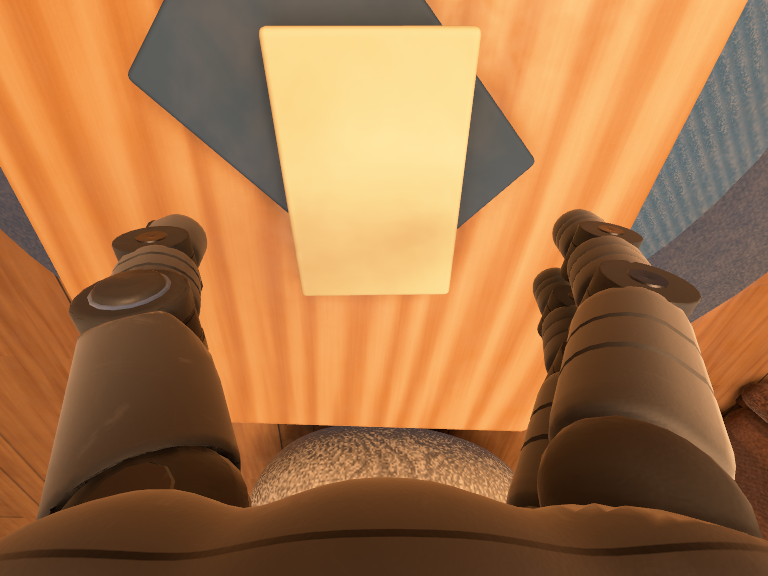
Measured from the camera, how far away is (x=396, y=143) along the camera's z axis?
9.04 inches

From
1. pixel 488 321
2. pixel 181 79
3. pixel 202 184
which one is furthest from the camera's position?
pixel 488 321

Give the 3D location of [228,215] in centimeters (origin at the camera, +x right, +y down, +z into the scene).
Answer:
(-14.8, -6.9, 30.3)

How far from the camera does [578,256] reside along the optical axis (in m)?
0.113

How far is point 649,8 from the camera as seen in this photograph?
22.8 cm

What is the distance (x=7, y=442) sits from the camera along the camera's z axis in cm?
122.6

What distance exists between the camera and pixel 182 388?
63 millimetres

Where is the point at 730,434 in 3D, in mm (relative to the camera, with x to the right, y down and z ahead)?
(1235, 522, 1134)

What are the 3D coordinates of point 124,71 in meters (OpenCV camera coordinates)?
(-0.197, -0.165, 0.242)

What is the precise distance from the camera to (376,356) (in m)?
0.404

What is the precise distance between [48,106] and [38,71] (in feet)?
0.078

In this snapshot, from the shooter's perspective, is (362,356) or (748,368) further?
(748,368)

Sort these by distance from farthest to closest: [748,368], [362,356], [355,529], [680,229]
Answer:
[748,368], [680,229], [362,356], [355,529]

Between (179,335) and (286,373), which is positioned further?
(286,373)

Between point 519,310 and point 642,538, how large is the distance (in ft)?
1.184

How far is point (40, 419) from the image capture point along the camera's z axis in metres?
1.156

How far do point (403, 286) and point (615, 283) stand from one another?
8.51 inches

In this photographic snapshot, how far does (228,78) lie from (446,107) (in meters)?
0.155

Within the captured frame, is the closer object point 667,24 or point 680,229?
point 667,24

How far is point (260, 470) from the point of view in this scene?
1.360m

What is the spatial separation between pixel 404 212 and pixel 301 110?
0.337 ft

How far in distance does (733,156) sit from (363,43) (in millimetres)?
943

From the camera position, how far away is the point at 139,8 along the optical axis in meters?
0.223
